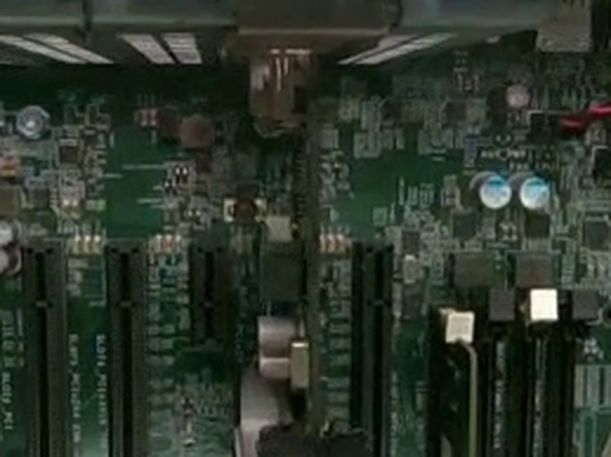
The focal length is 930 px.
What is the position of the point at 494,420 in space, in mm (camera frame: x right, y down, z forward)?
(48, 49, 242)

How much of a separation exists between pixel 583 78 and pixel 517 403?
84 mm

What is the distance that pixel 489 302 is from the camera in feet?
0.739

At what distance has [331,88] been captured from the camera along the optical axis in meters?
0.230

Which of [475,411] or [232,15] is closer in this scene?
[232,15]

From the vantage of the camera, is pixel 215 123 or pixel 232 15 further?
pixel 215 123

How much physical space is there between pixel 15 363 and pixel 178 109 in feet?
0.247

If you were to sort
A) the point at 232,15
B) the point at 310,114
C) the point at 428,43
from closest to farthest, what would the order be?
the point at 232,15 → the point at 428,43 → the point at 310,114

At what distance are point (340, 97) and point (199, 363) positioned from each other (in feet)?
0.248

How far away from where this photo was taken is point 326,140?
231 mm

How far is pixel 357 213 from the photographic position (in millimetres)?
234

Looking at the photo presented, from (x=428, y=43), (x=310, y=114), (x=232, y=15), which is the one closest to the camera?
(x=232, y=15)

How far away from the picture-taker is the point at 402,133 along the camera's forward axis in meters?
0.233

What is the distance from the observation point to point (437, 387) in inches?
9.45

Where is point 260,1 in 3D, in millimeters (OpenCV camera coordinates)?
(-6, -29, 118)

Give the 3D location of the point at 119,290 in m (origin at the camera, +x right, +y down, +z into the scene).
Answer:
(-0.046, 0.015, 0.228)

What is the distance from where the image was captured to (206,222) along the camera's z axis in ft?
0.758

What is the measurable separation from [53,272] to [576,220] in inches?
5.19

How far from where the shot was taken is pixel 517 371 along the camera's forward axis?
240mm

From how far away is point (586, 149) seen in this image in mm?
237

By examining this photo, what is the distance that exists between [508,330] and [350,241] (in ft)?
0.144

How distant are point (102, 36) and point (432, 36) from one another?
1.94 inches

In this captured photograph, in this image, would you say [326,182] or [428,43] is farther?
[326,182]
